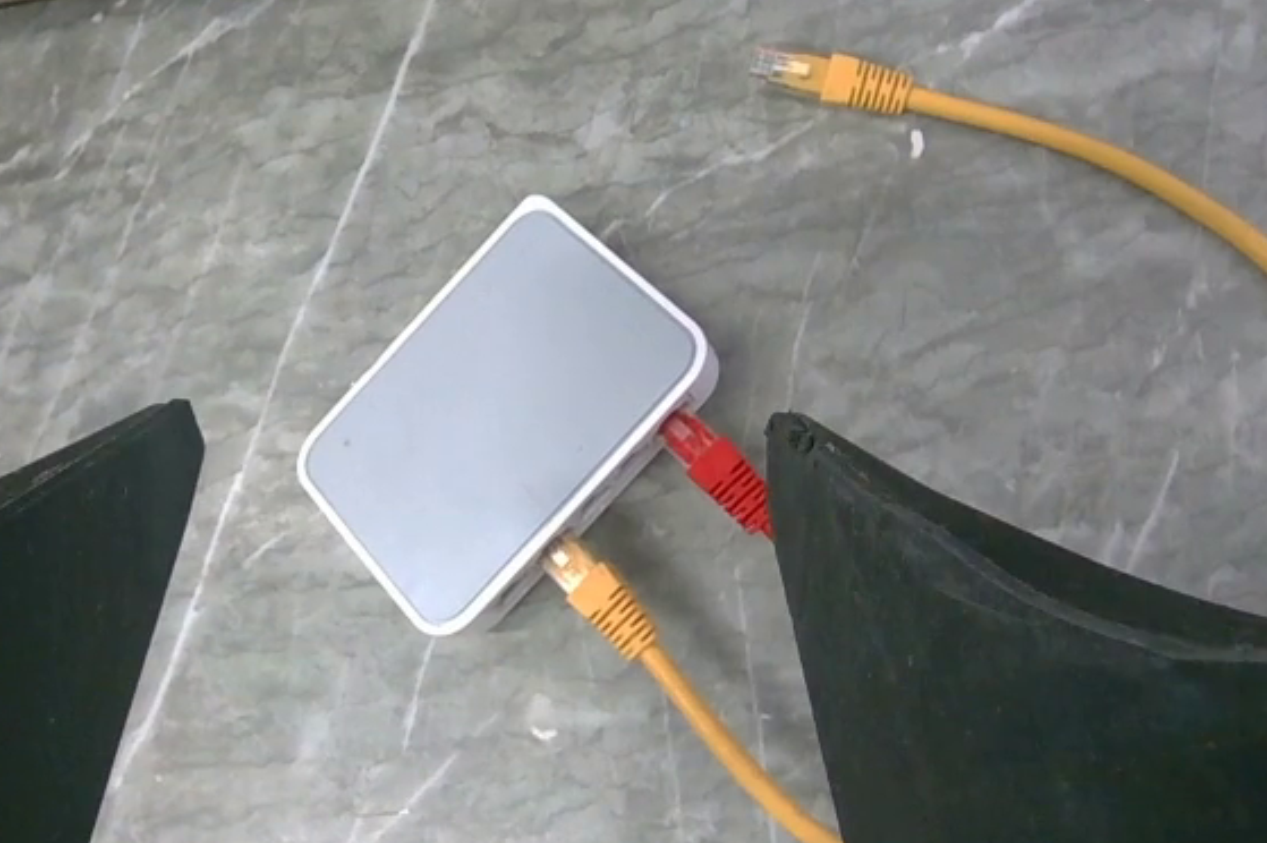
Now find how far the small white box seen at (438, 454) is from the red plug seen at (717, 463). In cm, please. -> 7.1 cm
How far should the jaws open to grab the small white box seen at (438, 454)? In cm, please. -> 7.2 cm
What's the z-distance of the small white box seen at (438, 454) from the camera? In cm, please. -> 25.8 cm
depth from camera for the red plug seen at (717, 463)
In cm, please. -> 24.0 cm
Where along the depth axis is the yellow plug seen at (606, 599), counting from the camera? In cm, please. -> 24.0 cm
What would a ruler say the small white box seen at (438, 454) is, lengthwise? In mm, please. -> 103 mm
